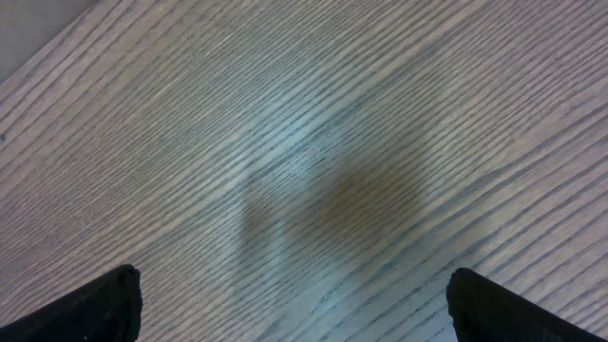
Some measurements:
checking depth order, the spot at <521, 67> or the spot at <117, 134> nearer the camera?
=> the spot at <521, 67>
Tell me the distance from the camera to the spot at <579, 273>. No need to be exact.
=> 181mm
So how far away from us is the spot at <211, 299> in this picture? No need to be exact.
=> 206mm
From the camera, how far is the spot at <206, 18>? No need to be exact.
=> 206mm
quick q: the spot at <182, 313> under 100mm from the cam? Answer yes or no.
=> no
Guess how far the spot at <127, 103> is from the lens. No need to be exact.
=> 212mm
